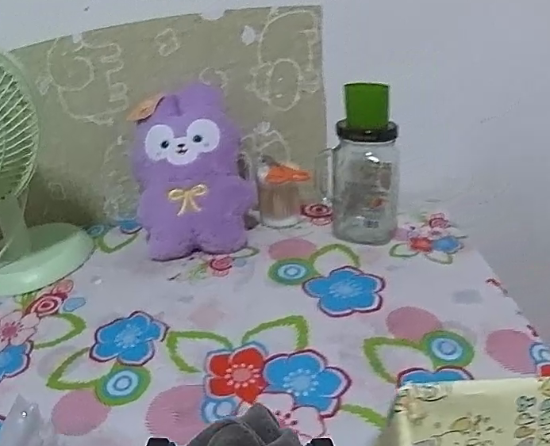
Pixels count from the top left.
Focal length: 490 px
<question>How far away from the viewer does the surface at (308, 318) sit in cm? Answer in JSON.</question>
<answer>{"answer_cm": 45.7}</answer>
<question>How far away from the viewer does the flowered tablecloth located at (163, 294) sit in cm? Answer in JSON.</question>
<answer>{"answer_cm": 51.0}</answer>
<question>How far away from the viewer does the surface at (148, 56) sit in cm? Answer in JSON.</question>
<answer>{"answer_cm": 62.1}</answer>
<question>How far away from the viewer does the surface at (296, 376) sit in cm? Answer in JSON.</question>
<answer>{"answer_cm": 38.2}</answer>
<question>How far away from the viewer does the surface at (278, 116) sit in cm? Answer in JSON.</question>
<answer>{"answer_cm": 66.8}</answer>
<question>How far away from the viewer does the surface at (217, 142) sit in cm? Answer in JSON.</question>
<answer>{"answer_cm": 58.8}</answer>
